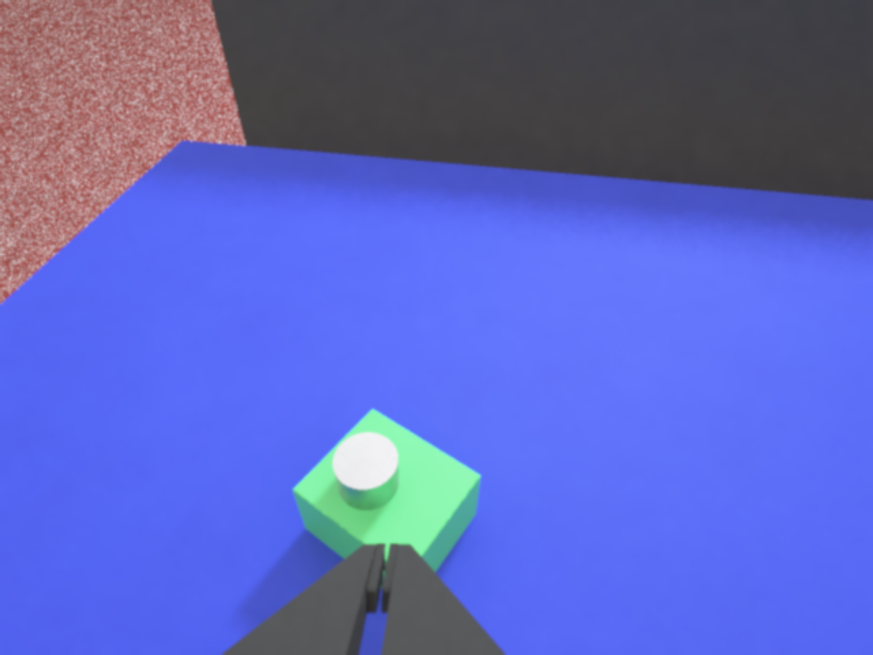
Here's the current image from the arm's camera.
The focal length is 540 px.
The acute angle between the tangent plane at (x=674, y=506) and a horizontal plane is 0°.
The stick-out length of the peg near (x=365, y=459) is 1.8 centimeters.
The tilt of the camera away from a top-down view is 46°.
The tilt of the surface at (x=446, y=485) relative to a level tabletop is 0°.
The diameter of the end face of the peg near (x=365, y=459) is 2.7 centimeters.
